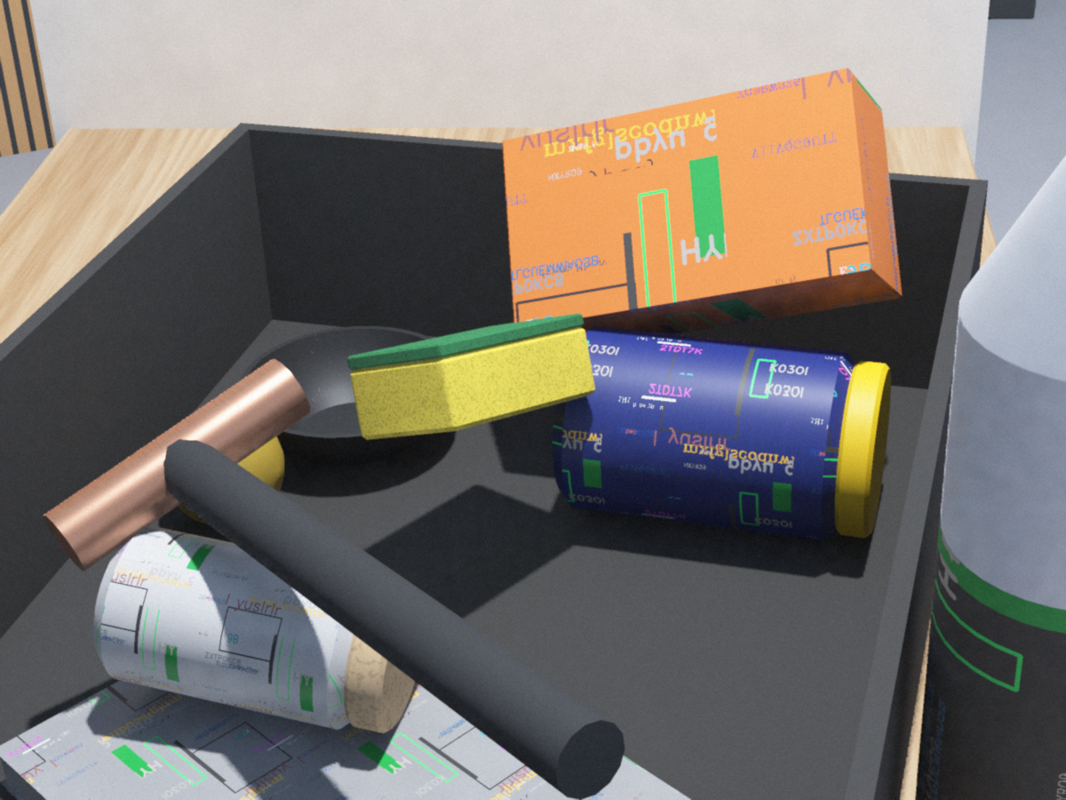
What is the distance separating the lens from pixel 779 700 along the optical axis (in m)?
0.753

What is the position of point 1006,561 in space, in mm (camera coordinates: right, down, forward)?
(143, 49, 556)

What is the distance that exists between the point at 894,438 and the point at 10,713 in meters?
0.443

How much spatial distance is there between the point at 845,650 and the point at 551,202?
0.819 feet

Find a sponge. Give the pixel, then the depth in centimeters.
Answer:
(471, 377), 75.8 centimeters

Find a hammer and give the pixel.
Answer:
(338,578)

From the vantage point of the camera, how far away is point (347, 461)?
900 millimetres

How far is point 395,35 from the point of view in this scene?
50.17 inches

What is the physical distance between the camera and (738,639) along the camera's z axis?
789 millimetres

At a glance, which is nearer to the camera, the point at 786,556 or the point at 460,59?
the point at 786,556

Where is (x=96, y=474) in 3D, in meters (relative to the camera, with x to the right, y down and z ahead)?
(-0.208, 0.035, 0.877)

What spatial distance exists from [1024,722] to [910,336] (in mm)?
398

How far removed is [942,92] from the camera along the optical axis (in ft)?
4.137

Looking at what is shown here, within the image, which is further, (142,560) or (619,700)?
(619,700)

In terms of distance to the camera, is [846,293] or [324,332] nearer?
[846,293]

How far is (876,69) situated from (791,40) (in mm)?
62

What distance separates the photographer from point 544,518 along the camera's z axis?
874 millimetres

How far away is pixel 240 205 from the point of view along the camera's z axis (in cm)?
100.0

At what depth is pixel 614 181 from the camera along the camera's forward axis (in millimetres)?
855
